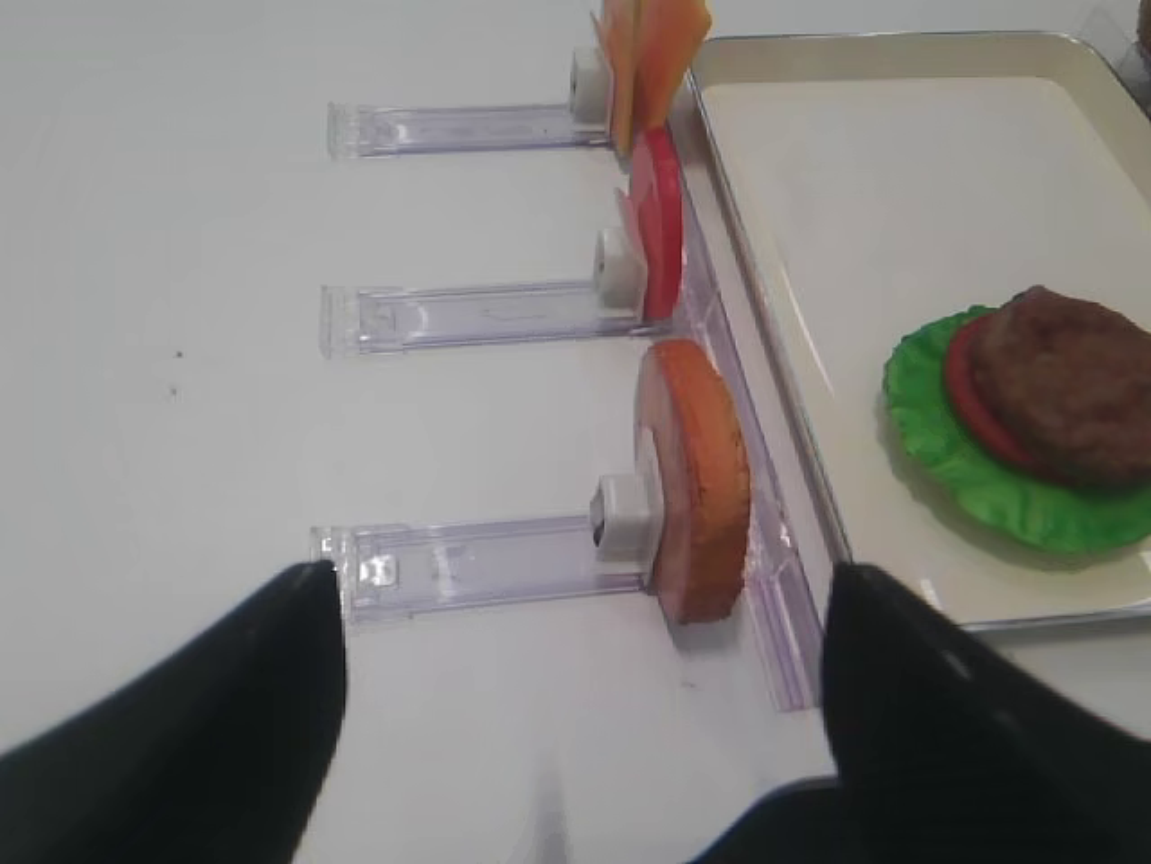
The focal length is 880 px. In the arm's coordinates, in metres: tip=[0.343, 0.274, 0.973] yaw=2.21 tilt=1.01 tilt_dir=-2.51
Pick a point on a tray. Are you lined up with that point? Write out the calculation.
Tray: pixel (912, 179)
Where the gripper would land if lowered straight down: (571, 858)
Error right in the picture: about 0.189 m
Error up in the picture: about 0.333 m
Picture right, in the arm's axes = (cos(yaw), sin(yaw)) = (cos(2.21), sin(2.21)) = (-0.597, 0.803)
Picture up, in the arm's axes = (-sin(yaw), cos(yaw)) = (-0.803, -0.597)
Move = error right * picture right + error up * picture up = 0.189 * (-0.597, 0.803) + 0.333 * (-0.803, -0.597) = (-0.380, -0.047) m
Goal = tip + move = (0.343, 0.274) + (-0.380, -0.047) = (-0.037, 0.227) m
Distance to move = sqrt((-0.380)^2 + (-0.047)^2) = 0.383 m
Lined up (within 0.02 m)? 0.383 >= 0.02, so no
